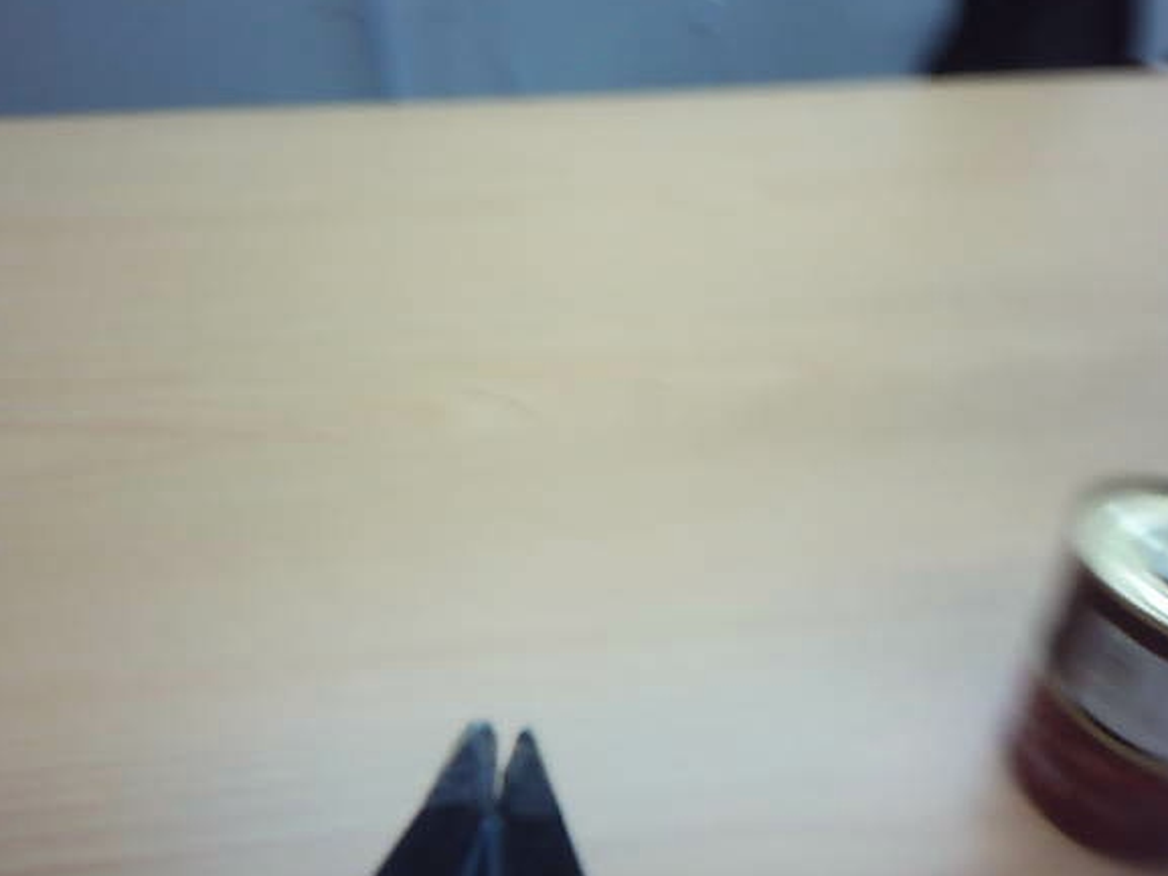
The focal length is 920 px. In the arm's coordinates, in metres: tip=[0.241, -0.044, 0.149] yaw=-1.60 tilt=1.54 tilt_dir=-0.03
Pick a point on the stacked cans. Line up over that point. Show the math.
Stacked cans: pixel (1136, 668)
Where the gripper would land: below the image
Gap right in the image ~ 0.126 m
Gap up in the image ~ 0.080 m
Image right, in the arm's axes = (cos(yaw), sin(yaw)) = (cos(-1.60), sin(-1.60)) = (-0.029, -1.000)
Image up, in the arm's axes = (-sin(yaw), cos(yaw)) = (1.000, -0.029)
Move = gap right * image right + gap up * image up = 0.126 * (-0.029, -1.000) + 0.080 * (1.000, -0.029) = (0.076, -0.128) m
Goal = tip + move = (0.241, -0.044) + (0.076, -0.128) = (0.317, -0.172) m
Length of the move = sqrt(0.076**2 + (-0.128)**2) = 0.149 m
Already lined up (within 0.02 m)? 0.149 >= 0.02, so no
